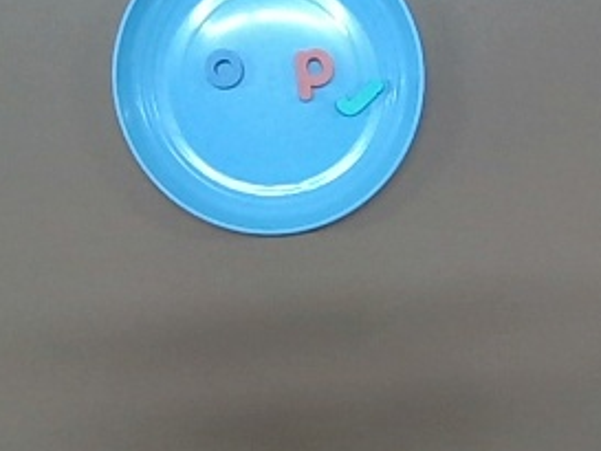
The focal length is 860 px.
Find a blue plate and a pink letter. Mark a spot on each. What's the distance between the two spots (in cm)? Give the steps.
Blue plate: pixel (269, 49), depth ≈ 55.8 cm
Pink letter: pixel (307, 80), depth ≈ 56.0 cm
Offset across the image ≈ 3.1 cm
Depth offset = 56.0 − 55.8 = 0.2 cm
Total distance = √(offset across the image² + depth offset²) = √(3.1² + 0.2²) = 3.1 cm
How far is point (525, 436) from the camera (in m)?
0.616
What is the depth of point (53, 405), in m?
0.602
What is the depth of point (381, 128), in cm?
56.2
